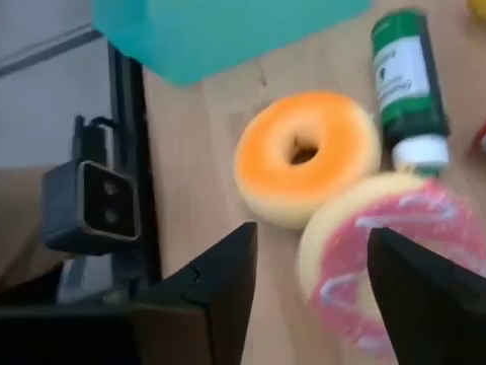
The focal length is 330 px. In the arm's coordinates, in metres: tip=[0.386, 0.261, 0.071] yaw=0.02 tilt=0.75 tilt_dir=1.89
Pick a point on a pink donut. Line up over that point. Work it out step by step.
Pink donut: pixel (342, 253)
Going straight down, the gripper lands at: (326, 247)
Offset right in the image ~ 0.006 m
Offset up in the image ~ -0.002 m
Image right, in the arm's axes = (cos(yaw), sin(yaw)) = (cos(0.02), sin(0.02)) = (1.000, 0.020)
Image up, in the arm's axes = (-sin(yaw), cos(yaw)) = (-0.020, 1.000)
Move = offset right * image right + offset up * image up = 0.006 * (1.000, 0.020) + (-0.002) * (-0.020, 1.000) = (0.006, -0.002) m
Target = tip + move = (0.386, 0.261) + (0.006, -0.002) = (0.392, 0.259) m
Distance to move = sqrt(0.006**2 + (-0.002)**2) = 0.006 m
Lined up before the move (within 0.02 m)? 0.006 < 0.02, so yes
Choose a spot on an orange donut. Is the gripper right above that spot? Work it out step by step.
Orange donut: pixel (306, 157)
Going straight down, the gripper lands at: (326, 247)
Offset right in the image ~ -0.016 m
Offset up in the image ~ 0.058 m
Image right, in the arm's axes = (cos(yaw), sin(yaw)) = (cos(0.02), sin(0.02)) = (1.000, 0.020)
Image up, in the arm's axes = (-sin(yaw), cos(yaw)) = (-0.020, 1.000)
Move = offset right * image right + offset up * image up = -0.016 * (1.000, 0.020) + 0.058 * (-0.020, 1.000) = (-0.017, 0.058) m
Target = tip + move = (0.386, 0.261) + (-0.017, 0.058) = (0.369, 0.319) m
Distance to move = sqrt((-0.017)**2 + 0.058**2) = 0.060 m
Lined up (within 0.02 m)? 0.060 >= 0.02, so no
